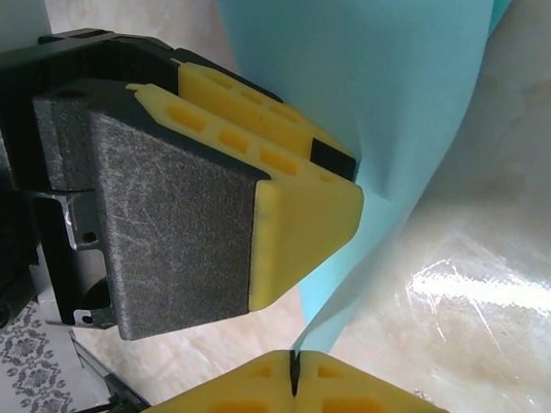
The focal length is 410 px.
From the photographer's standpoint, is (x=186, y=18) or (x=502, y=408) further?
(x=186, y=18)

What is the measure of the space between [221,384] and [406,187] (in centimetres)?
7.7

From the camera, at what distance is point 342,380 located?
74 mm

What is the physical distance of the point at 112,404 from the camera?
51.3cm

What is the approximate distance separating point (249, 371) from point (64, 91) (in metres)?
0.069

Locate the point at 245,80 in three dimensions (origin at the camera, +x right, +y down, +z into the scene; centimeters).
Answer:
(-1.0, -4.3, 14.2)

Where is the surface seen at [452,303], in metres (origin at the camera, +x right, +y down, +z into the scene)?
(0.054, 0.030, 0.120)

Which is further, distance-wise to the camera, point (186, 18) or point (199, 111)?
point (186, 18)

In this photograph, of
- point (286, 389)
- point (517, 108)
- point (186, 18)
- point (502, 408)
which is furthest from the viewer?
point (186, 18)

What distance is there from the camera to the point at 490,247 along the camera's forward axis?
10.6 cm

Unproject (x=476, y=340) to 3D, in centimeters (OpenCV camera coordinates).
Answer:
(6.1, 4.0, 11.7)

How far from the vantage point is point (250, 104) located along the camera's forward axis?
12.3cm

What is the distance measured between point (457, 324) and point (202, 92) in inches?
4.12

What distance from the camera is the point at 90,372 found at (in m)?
0.691

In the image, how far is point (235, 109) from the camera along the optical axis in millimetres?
123

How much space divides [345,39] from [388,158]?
3.7 cm

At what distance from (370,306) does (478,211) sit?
0.057 metres

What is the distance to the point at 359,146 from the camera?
128mm

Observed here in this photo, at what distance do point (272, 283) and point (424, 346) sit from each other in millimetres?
70

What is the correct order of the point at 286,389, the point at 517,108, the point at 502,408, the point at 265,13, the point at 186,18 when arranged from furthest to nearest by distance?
the point at 186,18 → the point at 265,13 → the point at 502,408 → the point at 517,108 → the point at 286,389

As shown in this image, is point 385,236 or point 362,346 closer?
point 385,236

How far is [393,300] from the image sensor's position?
0.450 ft

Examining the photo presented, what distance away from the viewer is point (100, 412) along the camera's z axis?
500 millimetres
